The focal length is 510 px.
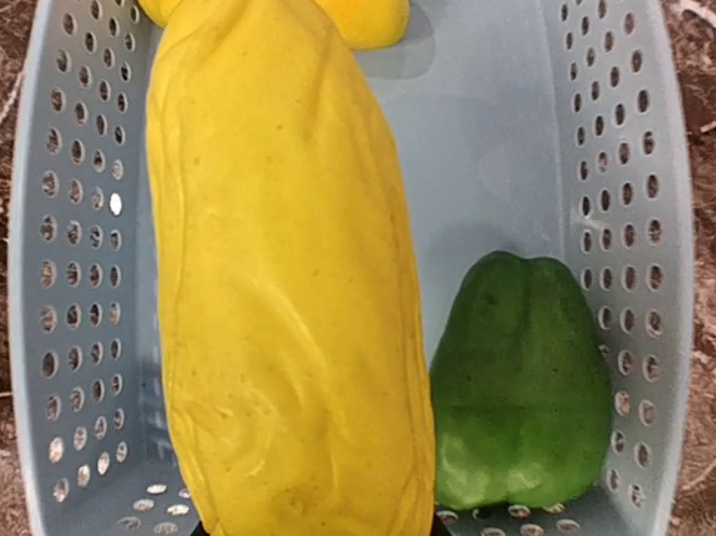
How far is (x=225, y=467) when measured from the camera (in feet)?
0.204

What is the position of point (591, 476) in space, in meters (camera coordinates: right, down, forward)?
(0.080, 0.069, 0.149)

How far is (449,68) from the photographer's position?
216 mm

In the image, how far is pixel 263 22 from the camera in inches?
2.47

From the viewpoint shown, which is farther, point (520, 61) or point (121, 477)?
point (520, 61)

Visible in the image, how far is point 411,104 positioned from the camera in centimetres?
21.5

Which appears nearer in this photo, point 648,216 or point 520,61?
point 648,216

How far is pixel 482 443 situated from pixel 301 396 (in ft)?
0.348

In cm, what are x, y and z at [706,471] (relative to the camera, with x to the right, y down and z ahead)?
(19.3, 10.8, 21.7)

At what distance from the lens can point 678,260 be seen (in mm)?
135

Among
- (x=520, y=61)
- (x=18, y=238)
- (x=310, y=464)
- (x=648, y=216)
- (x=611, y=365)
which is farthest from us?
(x=520, y=61)

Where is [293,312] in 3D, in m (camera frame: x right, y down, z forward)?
(-0.008, 0.005, 0.061)

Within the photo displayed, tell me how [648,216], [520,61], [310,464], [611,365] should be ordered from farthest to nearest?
[520,61] > [611,365] > [648,216] > [310,464]

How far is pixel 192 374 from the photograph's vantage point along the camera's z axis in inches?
2.51

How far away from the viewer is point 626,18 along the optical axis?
0.495 feet

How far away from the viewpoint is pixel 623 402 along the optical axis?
164mm

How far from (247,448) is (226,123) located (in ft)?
0.136

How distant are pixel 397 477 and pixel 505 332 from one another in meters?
0.101

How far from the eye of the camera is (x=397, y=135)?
0.214m

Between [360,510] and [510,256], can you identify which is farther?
[510,256]

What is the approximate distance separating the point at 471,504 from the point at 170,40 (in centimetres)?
15.0

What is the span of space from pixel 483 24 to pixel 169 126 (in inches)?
7.89

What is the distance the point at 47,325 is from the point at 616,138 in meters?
0.210
